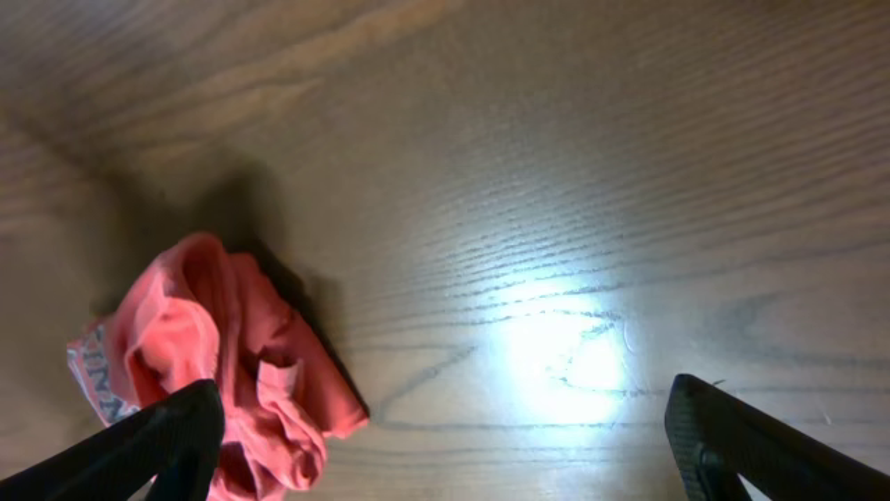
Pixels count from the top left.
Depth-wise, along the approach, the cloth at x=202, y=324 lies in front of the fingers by 0.14 m.
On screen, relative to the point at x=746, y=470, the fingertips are higher.
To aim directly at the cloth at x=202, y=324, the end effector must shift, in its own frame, down.
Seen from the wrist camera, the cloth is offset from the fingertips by 0.14 m left.
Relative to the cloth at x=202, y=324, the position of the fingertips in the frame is lower.
